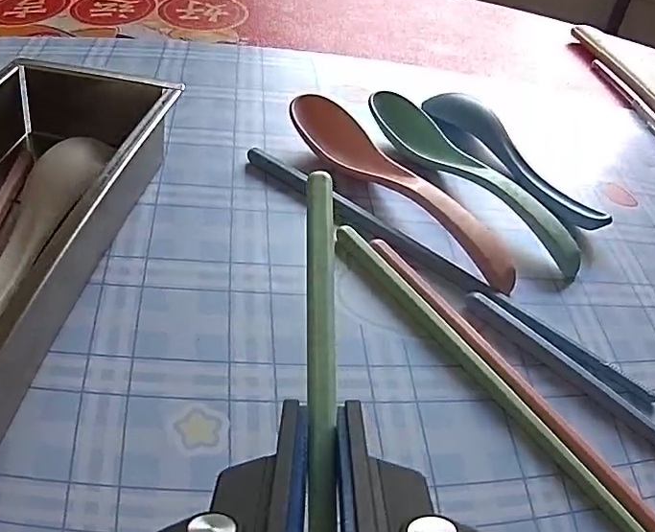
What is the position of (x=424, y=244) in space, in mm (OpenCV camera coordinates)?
(44, -9, 264)

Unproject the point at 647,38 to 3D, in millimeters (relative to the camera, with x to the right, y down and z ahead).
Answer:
(885, -624, 1370)

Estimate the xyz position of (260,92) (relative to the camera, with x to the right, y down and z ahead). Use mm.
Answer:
(-41, -106, 348)

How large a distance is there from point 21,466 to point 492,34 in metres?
0.51

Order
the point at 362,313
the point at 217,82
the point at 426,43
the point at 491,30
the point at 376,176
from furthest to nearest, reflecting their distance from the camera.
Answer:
the point at 491,30 > the point at 426,43 > the point at 217,82 > the point at 376,176 > the point at 362,313

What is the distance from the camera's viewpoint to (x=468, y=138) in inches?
13.93

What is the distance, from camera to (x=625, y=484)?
0.628 ft

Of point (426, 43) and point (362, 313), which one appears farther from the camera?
point (426, 43)

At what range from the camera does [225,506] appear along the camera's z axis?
0.09 meters

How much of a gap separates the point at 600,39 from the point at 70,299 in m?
0.56

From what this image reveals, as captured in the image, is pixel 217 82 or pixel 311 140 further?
pixel 217 82

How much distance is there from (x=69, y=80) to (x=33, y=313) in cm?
14.2

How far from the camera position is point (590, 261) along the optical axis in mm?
290

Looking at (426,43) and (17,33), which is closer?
(17,33)

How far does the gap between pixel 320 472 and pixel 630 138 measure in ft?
1.35

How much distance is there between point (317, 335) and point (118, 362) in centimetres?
10.4

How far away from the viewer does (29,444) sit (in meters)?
0.17

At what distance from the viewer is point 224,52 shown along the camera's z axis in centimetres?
38.2

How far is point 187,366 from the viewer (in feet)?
0.67

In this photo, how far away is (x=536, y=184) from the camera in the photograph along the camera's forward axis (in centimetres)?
32.1

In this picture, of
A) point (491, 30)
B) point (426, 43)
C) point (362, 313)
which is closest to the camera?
point (362, 313)

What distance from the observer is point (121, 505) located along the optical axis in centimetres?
16.1

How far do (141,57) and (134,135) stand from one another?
0.16 metres
